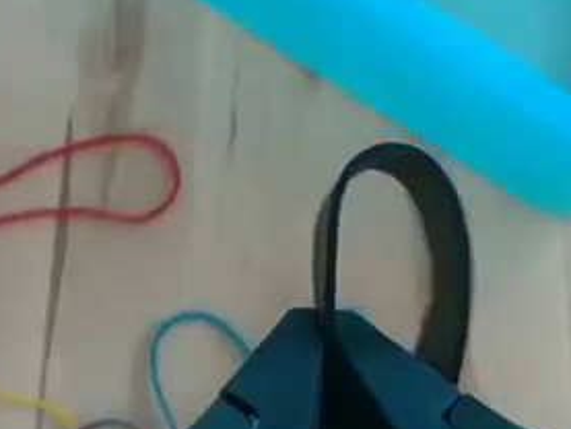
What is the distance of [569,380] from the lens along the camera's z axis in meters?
0.226

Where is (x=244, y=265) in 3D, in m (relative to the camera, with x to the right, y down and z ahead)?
(-0.014, 0.017, 0.220)

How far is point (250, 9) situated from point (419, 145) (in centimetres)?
7.7

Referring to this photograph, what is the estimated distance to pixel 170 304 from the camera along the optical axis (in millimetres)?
211

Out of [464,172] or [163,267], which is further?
[464,172]

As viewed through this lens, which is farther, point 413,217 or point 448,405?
point 413,217

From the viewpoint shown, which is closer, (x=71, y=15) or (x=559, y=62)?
(x=71, y=15)

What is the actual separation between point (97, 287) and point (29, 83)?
0.075 meters

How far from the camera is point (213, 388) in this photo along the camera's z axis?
20.5 cm

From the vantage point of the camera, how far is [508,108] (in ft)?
0.659

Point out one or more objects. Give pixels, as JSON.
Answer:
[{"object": "black rubber band", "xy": [400, 256]}]

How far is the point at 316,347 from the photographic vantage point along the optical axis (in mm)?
89

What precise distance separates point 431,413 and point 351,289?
15.3 cm

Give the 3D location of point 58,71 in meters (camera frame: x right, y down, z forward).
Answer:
(-0.078, -0.049, 0.231)

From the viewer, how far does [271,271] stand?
220 mm

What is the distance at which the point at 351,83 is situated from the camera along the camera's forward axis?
23.9 centimetres

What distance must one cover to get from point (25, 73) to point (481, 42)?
0.149 metres

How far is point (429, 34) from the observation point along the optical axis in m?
0.190
